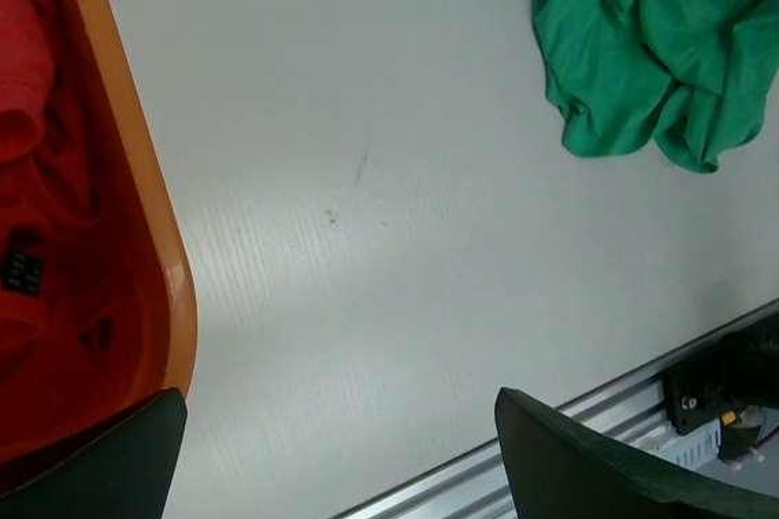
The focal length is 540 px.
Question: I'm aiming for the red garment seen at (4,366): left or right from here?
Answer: Left, no doubt.

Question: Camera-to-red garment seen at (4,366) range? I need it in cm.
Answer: Its depth is about 24 cm.

